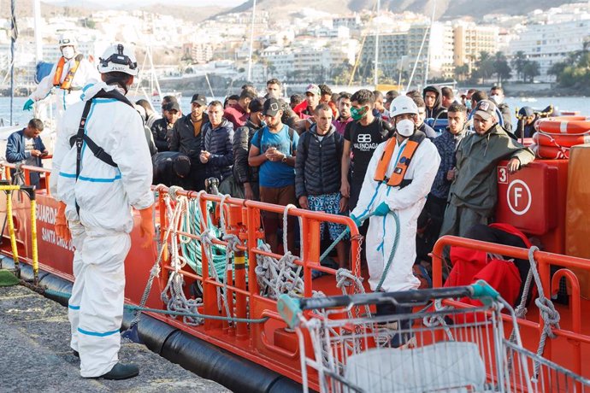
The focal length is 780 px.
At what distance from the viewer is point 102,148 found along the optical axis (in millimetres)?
4711

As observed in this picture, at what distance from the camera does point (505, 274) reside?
5219 millimetres

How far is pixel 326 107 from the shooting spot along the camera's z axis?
702 cm

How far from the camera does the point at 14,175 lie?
8523mm

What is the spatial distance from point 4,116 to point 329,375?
66.0 meters

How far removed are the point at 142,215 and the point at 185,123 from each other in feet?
13.0

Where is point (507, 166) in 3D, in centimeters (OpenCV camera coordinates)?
(162, -23, 595)

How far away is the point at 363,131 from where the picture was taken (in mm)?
6758

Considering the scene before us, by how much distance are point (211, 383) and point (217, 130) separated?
3.72 meters

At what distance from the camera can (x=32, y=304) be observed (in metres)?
6.93

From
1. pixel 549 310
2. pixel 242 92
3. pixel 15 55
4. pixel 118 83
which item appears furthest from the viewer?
pixel 15 55

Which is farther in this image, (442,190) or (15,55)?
(15,55)

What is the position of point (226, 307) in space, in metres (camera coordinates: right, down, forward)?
(-0.52, 0.83, 5.88)

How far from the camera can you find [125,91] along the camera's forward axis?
499 cm

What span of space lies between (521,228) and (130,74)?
3.12m

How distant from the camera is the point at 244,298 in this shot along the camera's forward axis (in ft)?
19.3

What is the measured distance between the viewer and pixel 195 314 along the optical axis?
5.72 metres

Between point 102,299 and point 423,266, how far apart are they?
299 cm

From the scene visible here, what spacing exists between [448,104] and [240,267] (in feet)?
17.6

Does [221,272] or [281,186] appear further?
[281,186]

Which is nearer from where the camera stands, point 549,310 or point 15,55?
point 549,310

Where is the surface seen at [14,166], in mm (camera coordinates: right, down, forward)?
(-3034, -329, 8469)

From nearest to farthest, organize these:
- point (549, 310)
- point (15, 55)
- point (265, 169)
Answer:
point (549, 310), point (265, 169), point (15, 55)
